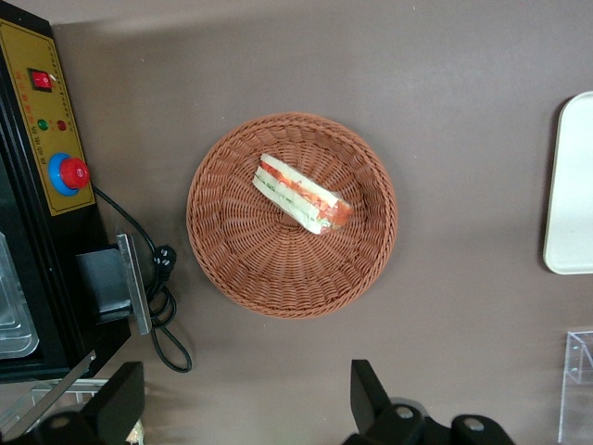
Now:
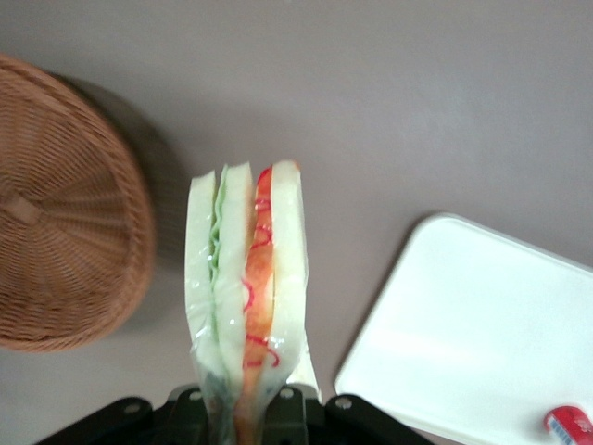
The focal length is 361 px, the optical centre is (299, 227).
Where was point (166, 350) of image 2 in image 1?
[402, 289]
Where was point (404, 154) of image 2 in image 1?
[524, 69]
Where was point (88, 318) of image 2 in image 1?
[353, 274]
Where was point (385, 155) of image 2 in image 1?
[511, 76]
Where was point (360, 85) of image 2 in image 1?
[476, 39]
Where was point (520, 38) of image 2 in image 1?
out of view
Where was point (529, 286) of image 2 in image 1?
out of view
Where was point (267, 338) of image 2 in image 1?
moved
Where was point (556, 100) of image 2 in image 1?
out of view
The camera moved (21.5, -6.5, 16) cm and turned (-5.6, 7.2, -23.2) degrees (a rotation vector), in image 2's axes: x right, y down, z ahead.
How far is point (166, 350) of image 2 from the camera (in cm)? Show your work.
Match in image 1: (402, 289)
Lens distortion: small
Without the rotation = (402, 289) rotated by (5.6, -7.2, 23.2) degrees = (330, 278)
Parallax in x = 330 - 166 = 164 px
Pixels from centre = 330 - 299 = 31 px
Depth = (focal length × move right - pixels from centre × move ahead) / parallax = (361 × 21.5 - 31 × 16) / 164 = (7761.5 - 496) / 164 = 7265.5 / 164 = 44.3 cm
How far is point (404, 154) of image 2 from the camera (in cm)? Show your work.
Match in image 1: (524, 69)
Lens distortion: small
Without the rotation = (524, 69) rotated by (5.6, -7.2, 23.2) degrees = (520, 131)
Parallax in x = 520 - 404 = 116 px
Pixels from centre = 520 - 299 = 221 px
Depth = (focal length × move right - pixels from centre × move ahead) / parallax = (361 × 21.5 - 221 × 16) / 116 = (7761.5 - 3536) / 116 = 4225.5 / 116 = 36.4 cm
